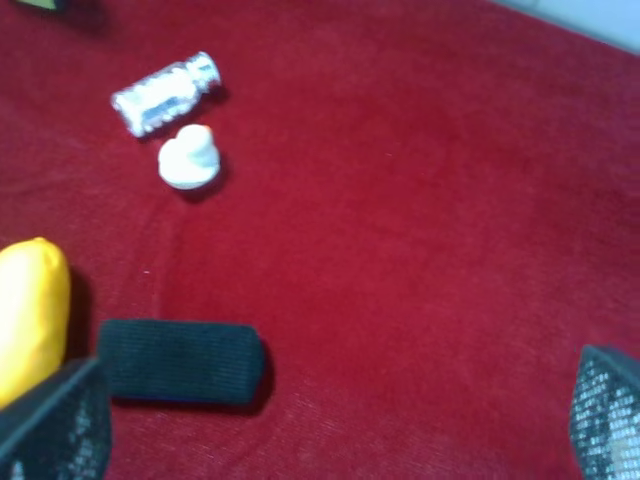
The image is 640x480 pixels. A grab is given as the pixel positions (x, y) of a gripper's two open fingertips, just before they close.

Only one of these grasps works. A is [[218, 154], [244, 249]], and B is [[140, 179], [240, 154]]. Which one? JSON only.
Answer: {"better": "B", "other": "finger_hits_object"}

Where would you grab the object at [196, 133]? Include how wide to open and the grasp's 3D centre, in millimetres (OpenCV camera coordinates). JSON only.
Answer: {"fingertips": [[148, 175], [231, 155]], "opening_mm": 69, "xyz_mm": [-104, -64, 495]}

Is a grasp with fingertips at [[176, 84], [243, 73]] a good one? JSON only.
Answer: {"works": false, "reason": "finger_hits_object"}

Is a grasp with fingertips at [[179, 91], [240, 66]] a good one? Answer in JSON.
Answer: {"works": false, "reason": "finger_hits_object"}

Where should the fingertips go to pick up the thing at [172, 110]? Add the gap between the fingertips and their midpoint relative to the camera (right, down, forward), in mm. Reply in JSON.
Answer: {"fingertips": [[160, 66], [202, 123]], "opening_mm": 66, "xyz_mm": [-118, -128, 521]}

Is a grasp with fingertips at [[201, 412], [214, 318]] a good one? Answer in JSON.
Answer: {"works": true}

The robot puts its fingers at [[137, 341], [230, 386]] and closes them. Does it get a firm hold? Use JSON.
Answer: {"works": false, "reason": "too_narrow"}

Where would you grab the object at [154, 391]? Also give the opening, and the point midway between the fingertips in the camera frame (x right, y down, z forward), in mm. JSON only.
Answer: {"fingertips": [[177, 418], [189, 312]], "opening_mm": 77, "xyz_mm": [-99, 89, 446]}

